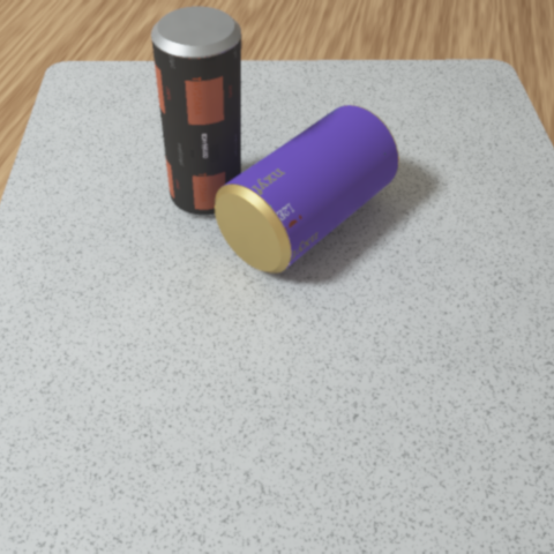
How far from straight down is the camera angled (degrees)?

40

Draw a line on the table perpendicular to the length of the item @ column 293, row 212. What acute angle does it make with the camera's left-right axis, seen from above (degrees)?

39

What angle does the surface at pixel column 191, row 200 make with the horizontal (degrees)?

90

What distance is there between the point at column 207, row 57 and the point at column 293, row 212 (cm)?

10.2

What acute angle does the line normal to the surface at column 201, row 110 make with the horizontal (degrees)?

0

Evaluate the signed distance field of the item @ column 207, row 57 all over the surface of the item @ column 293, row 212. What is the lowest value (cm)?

1.1

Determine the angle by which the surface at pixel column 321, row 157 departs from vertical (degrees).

75

